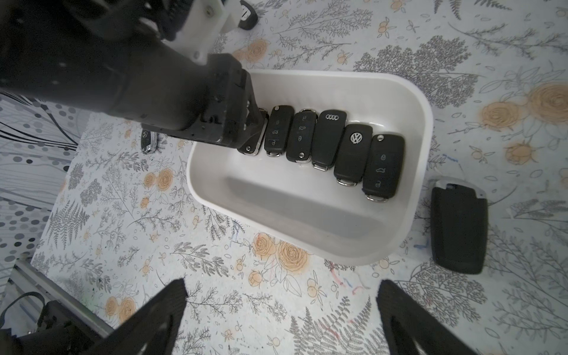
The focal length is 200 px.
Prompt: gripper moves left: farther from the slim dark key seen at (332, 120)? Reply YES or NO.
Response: YES

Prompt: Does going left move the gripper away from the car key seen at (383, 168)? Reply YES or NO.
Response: YES

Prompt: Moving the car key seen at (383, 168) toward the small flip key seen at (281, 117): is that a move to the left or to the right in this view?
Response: left

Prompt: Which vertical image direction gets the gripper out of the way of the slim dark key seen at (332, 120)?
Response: down

